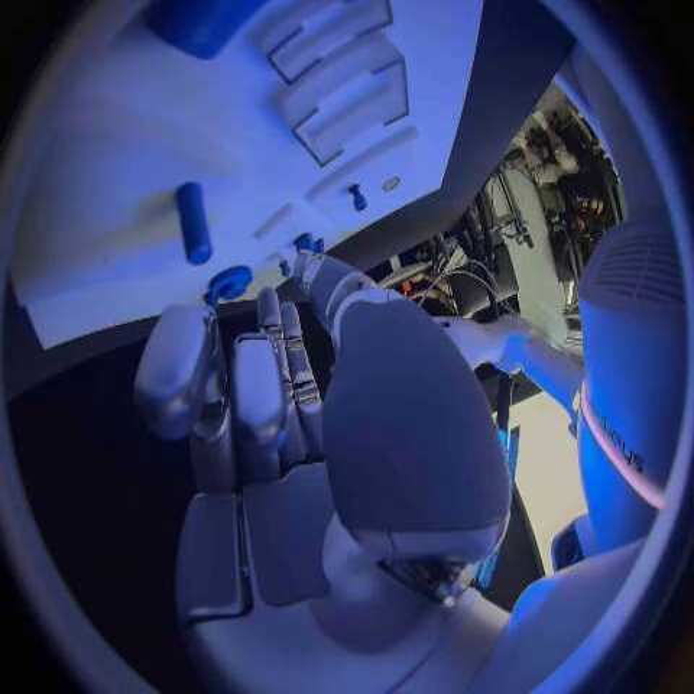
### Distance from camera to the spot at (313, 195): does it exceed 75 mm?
yes

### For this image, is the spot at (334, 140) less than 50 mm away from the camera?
no

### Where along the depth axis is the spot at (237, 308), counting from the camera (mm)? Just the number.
371

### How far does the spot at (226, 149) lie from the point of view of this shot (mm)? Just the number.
81

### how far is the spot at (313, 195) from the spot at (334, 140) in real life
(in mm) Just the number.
75

